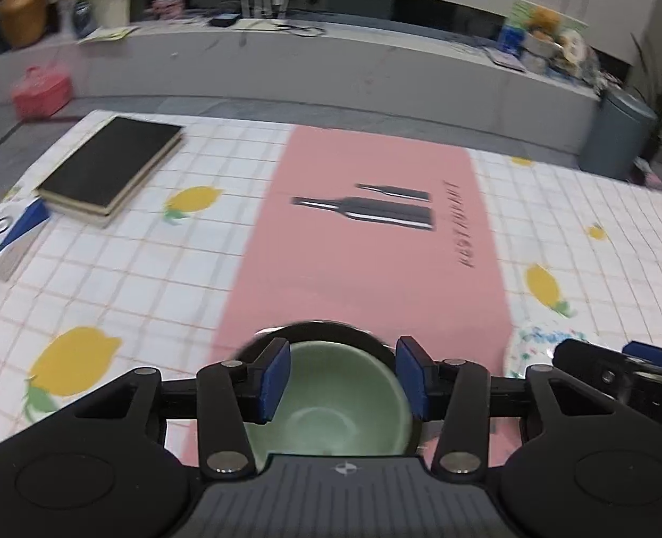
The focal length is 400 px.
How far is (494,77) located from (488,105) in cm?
12.5

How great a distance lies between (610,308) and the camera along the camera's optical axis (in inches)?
15.99

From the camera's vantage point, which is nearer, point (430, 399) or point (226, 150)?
point (430, 399)

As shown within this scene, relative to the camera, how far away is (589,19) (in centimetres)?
124.7

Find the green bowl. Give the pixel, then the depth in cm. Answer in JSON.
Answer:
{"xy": [337, 407], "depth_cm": 25.5}

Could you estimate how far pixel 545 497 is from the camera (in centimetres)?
4.7

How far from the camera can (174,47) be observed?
4.460 ft

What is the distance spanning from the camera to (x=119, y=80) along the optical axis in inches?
57.60

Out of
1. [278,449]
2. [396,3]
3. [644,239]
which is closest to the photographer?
[278,449]

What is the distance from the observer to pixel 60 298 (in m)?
0.351

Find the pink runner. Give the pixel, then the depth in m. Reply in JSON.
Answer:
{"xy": [369, 242], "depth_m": 0.446}

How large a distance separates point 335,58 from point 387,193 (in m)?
1.122

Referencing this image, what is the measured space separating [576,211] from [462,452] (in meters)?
0.607

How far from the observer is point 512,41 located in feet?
4.614

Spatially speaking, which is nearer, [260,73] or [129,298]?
[129,298]

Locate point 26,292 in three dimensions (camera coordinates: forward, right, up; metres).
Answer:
(0.347, -0.342, -0.031)

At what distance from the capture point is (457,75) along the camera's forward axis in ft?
4.489

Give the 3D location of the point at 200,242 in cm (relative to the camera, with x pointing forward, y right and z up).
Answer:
(42.3, -14.5, 2.9)

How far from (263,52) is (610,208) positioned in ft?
4.392

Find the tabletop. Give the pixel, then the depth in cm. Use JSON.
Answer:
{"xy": [131, 279], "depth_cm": 37.9}
